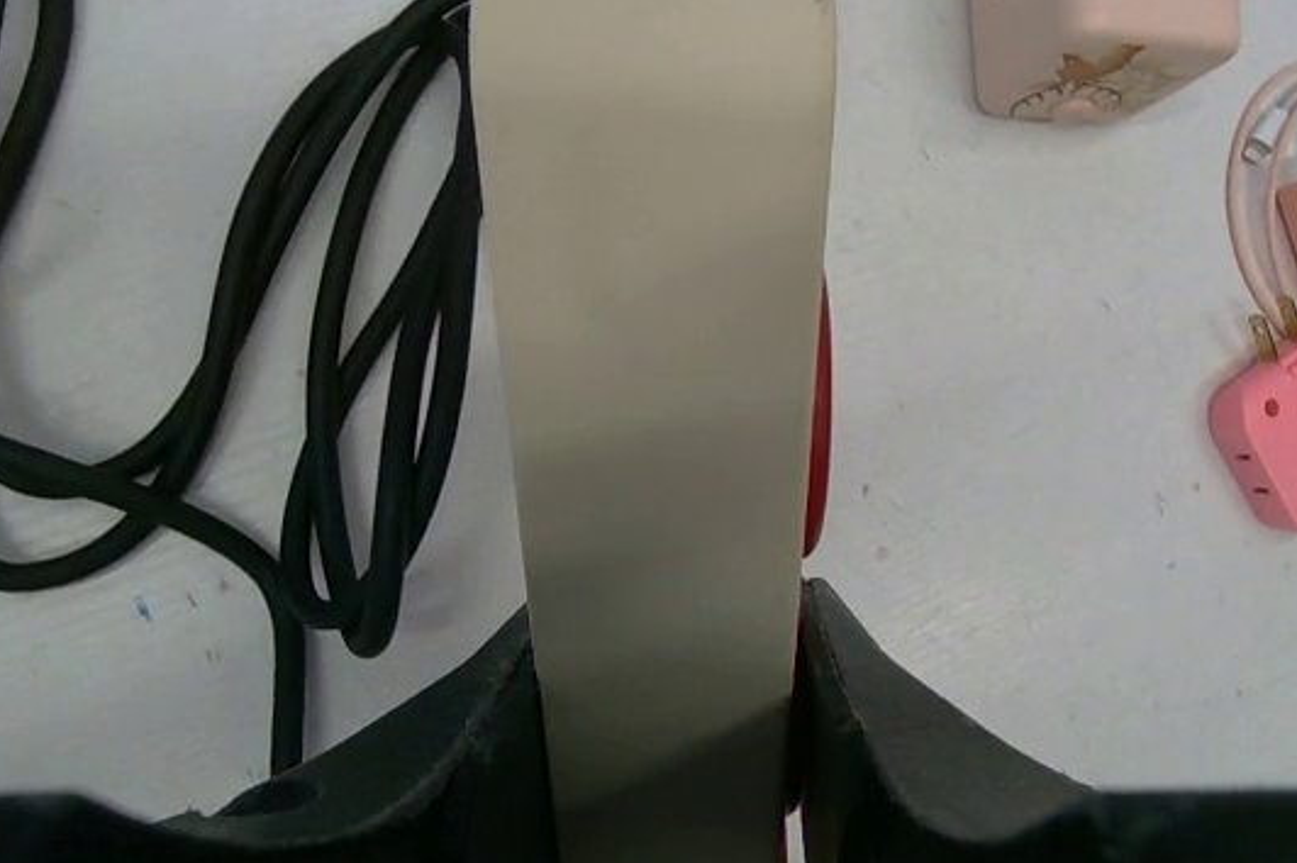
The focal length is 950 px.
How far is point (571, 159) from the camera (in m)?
0.078
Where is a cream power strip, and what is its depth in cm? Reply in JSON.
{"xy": [652, 71], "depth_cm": 7.6}
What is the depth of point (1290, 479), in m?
0.298
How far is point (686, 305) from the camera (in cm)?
8.4
